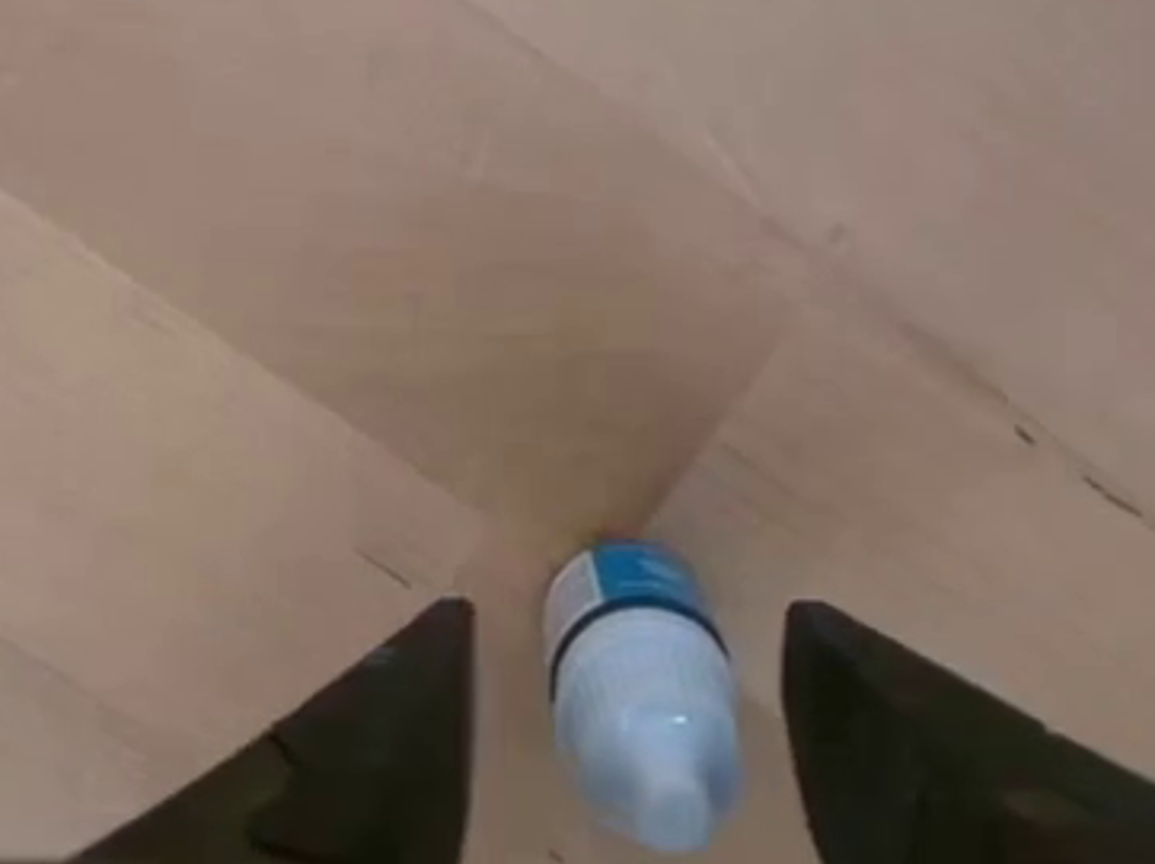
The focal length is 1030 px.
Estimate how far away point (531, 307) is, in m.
0.12
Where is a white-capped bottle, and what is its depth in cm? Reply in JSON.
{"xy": [642, 687], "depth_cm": 9.0}
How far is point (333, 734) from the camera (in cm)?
7.0
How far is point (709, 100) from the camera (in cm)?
11.2
